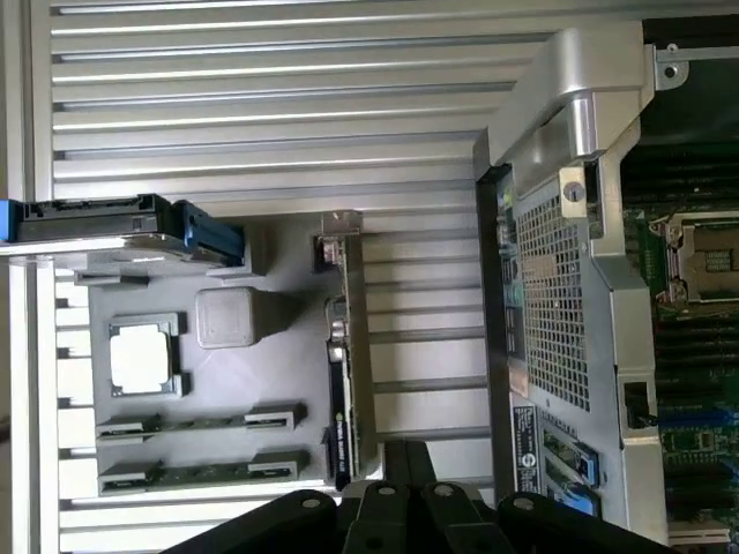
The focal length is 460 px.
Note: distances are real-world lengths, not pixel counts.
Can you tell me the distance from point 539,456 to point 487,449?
0.039 metres

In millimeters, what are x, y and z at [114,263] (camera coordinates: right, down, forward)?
(-146, -11, 260)

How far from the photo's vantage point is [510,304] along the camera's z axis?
1.081ft

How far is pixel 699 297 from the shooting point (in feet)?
1.109

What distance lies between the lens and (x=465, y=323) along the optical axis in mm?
362

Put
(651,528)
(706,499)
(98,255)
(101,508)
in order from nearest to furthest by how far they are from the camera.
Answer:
(651,528)
(98,255)
(706,499)
(101,508)

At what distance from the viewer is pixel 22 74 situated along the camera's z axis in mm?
373

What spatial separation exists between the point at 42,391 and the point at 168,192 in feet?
0.623

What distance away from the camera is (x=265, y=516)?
3.72 inches

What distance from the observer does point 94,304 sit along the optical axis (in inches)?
14.12

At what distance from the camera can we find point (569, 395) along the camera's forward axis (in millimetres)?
240

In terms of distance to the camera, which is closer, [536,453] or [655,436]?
[655,436]

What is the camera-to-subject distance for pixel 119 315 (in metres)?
0.357

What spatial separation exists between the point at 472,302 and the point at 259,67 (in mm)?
261

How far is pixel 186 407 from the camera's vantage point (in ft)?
1.161

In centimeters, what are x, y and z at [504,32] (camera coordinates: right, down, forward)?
(11.2, -20.6, 37.2)

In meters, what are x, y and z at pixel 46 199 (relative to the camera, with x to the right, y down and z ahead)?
(-0.263, -0.068, 0.368)

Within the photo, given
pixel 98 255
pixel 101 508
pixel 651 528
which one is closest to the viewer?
pixel 651 528

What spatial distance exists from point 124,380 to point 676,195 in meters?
0.445

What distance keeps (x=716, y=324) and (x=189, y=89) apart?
455 mm

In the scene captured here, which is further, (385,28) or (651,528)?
(385,28)

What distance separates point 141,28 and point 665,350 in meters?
0.494

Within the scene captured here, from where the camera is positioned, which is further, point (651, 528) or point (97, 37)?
point (97, 37)
